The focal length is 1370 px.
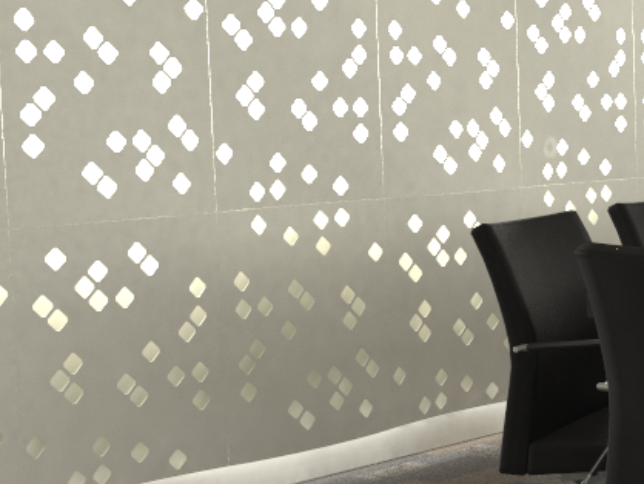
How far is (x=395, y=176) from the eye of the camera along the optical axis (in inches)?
152

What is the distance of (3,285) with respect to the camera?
3030 mm

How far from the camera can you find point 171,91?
333cm

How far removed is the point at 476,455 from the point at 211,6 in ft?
4.97

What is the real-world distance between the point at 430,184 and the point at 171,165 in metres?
0.91

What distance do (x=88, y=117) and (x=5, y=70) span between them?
24cm

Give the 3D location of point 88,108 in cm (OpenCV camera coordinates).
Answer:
(-55, -31, 317)

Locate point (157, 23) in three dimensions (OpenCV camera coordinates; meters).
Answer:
(-0.40, -0.53, 3.31)

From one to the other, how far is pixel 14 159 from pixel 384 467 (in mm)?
1449

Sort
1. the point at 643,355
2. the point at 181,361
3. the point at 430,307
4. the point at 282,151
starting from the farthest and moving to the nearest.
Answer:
the point at 430,307 → the point at 282,151 → the point at 181,361 → the point at 643,355

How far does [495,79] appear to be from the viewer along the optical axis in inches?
163

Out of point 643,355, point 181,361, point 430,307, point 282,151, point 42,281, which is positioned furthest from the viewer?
point 430,307

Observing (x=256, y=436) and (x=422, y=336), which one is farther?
(x=422, y=336)

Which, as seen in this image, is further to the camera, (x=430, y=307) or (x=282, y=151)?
(x=430, y=307)

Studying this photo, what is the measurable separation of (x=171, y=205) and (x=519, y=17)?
4.73 feet

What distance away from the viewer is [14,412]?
3.05 meters

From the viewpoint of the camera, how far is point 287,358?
3.60m

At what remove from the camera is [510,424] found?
2435 mm

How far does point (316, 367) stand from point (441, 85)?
0.92 m

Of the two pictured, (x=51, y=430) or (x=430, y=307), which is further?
(x=430, y=307)

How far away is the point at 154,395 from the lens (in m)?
3.33

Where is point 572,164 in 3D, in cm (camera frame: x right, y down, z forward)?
(80, -25, 444)

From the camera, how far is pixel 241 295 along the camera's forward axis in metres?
3.50
